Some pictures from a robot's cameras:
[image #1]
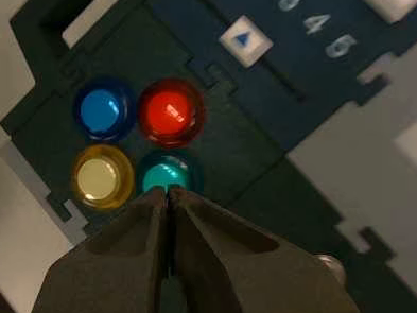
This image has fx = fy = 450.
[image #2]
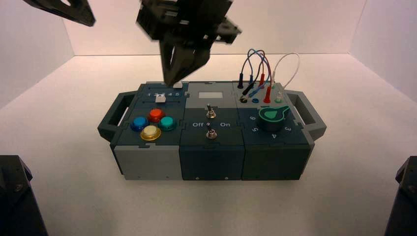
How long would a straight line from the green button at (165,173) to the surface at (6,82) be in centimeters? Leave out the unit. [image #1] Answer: 17.6
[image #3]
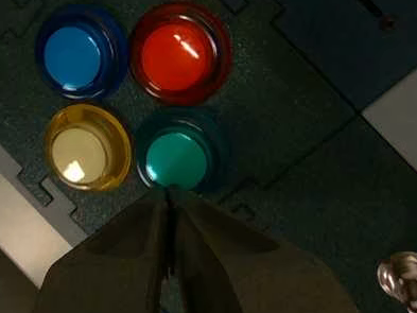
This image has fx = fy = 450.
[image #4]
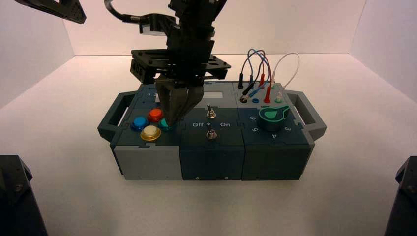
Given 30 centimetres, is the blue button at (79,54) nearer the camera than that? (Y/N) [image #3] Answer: Y.
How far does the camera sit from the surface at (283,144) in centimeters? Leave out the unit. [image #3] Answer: 15.0
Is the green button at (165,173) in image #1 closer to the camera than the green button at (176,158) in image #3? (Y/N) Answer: N.
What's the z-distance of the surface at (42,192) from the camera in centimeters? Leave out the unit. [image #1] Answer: 23.4
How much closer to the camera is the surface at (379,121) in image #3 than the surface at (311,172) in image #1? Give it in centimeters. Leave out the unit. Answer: 7.3
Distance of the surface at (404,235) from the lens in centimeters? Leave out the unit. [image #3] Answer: 15.4
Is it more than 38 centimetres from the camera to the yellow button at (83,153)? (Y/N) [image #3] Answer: N.
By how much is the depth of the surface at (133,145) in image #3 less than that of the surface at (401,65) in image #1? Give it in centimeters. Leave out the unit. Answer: 5.1
